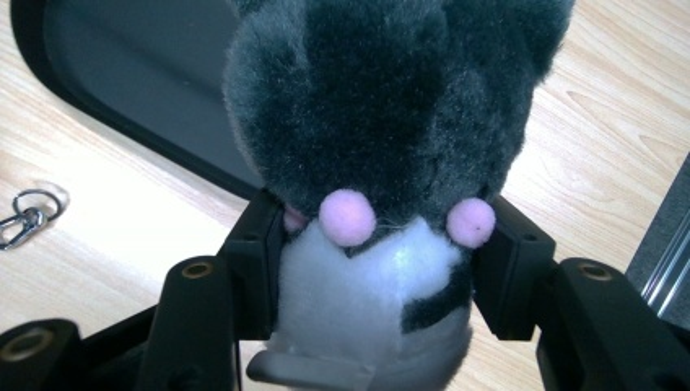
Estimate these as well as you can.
The scene depth at the spot at pixel <248, 331> is three inches.
The spot at pixel <213, 162> has a depth from the camera of eleven inches.
The spot at pixel <477, 33> and the spot at pixel <213, 162> sit about ten inches from each other.
The camera sees the spot at pixel <375, 217> at a depth of three inches.
The distance from the camera to the spot at pixel <43, 77> is eleven inches.
The segment joining the spot at pixel <248, 331> and the spot at pixel <43, 77> has a length of thirteen inches.
Straight-line distance, the spot at pixel <573, 220> to the spot at pixel <375, 217>: twelve inches.
Looking through the camera, the spot at pixel <433, 254> is about three inches away.
